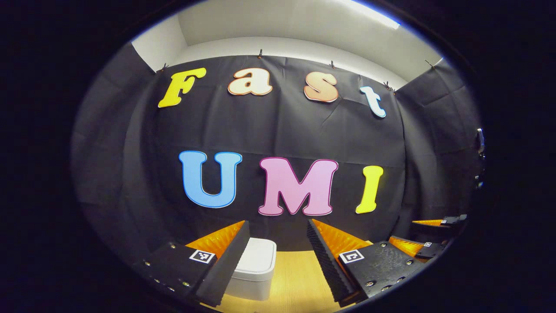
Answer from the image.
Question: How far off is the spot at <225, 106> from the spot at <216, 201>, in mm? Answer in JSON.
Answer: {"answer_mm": 547}

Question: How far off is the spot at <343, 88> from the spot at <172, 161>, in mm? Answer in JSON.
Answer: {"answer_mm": 1082}

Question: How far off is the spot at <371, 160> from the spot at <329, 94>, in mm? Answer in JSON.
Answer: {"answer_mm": 459}

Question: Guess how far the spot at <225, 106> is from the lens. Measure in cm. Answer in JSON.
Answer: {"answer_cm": 63.2}

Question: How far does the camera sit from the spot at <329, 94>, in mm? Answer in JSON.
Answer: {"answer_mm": 645}

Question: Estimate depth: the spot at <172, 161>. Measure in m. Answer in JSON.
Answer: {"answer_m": 0.592}

